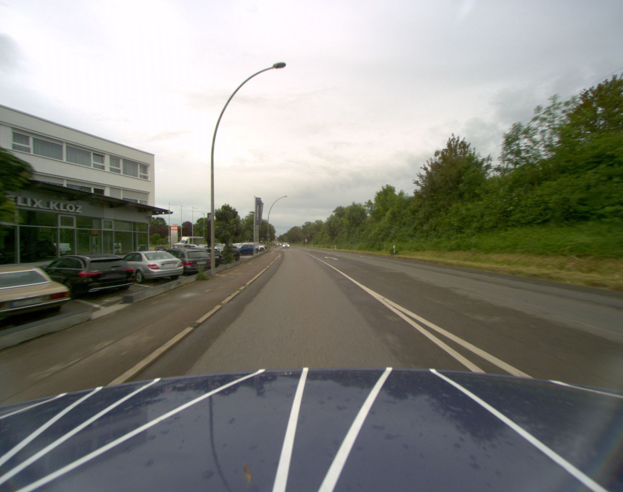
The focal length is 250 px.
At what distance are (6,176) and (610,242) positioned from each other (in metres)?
16.9

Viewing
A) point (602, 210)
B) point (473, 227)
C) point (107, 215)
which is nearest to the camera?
point (602, 210)

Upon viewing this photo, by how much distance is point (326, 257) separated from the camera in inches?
1027

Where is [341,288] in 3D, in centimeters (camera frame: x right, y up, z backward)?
(106, -152, -884)

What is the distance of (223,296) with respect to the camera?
25.4 ft

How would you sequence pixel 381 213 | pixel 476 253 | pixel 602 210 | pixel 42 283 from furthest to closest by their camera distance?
1. pixel 381 213
2. pixel 476 253
3. pixel 602 210
4. pixel 42 283

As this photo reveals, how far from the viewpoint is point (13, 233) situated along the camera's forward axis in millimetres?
4678

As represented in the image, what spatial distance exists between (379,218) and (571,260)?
1258 inches

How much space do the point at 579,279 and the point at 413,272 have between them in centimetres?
565

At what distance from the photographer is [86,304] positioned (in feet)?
26.6

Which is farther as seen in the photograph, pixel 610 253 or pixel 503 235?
pixel 503 235

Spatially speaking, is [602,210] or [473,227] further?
[473,227]

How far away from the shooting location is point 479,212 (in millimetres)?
16667

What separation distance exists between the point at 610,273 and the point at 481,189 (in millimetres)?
11097

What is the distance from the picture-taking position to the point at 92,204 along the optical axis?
18562mm

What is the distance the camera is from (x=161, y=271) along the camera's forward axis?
10.8 m

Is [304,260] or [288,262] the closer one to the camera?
[288,262]

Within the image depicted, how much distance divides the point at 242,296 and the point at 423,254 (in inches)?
656

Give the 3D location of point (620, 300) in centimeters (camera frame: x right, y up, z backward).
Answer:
(767, -136, -634)

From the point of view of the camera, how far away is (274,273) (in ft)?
45.7

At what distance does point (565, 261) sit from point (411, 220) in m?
17.7

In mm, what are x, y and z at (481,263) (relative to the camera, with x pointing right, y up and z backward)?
(9225, -952, -13672)

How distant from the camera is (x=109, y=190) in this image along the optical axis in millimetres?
22100
